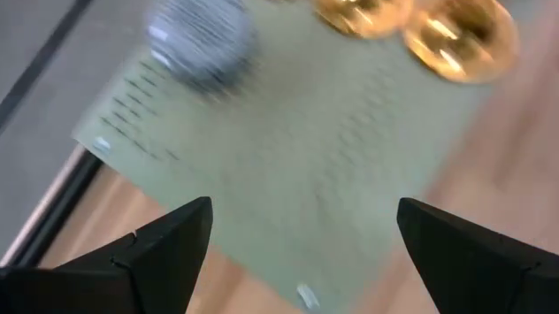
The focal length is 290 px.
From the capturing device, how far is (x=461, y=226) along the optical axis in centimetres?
7.8

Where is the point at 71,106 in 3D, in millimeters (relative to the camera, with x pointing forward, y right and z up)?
(1262, -921, 223)

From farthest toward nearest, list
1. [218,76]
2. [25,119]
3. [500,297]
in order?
[25,119], [218,76], [500,297]

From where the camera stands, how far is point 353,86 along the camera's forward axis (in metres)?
0.191

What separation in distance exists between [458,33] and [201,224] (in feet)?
0.658

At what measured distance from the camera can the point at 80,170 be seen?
0.319 meters

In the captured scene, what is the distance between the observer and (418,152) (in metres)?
0.181

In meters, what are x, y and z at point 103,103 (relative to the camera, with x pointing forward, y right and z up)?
(0.200, -0.123, 0.037)

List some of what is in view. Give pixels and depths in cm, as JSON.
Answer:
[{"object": "bluish cup", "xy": [200, 37], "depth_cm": 16.0}]

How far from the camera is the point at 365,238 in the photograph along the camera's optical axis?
0.571 ft

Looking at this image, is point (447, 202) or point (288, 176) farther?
point (447, 202)

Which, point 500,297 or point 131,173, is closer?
point 500,297

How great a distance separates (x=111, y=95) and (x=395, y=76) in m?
0.196

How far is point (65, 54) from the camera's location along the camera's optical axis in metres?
1.308

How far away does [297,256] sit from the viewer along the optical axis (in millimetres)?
174

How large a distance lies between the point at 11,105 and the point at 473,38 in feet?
5.662

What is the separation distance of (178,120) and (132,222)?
0.608 ft

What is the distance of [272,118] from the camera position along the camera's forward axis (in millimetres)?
191
